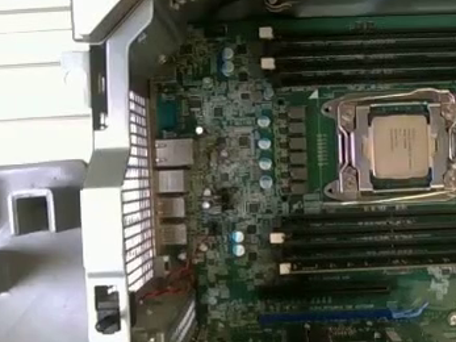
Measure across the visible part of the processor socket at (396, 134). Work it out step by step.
Actual size ~ 7.3 cm
Edges: (395, 92), (398, 200)
Apparent size = sqrt((398 - 395)**2 + (200 - 92)**2) = 108 px
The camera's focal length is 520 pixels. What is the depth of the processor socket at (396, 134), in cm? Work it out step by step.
Distance from the camera = focal length * actual size / apparent size = 520 * 7.3 / 108 = 35.1 cm
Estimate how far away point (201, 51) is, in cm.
35.8
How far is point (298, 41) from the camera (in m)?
0.353
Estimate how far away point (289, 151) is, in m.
0.356
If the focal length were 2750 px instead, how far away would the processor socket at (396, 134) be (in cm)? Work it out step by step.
Distance from the camera = focal length * actual size / apparent size = 2750 * 7.3 / 108 = 185.9 cm
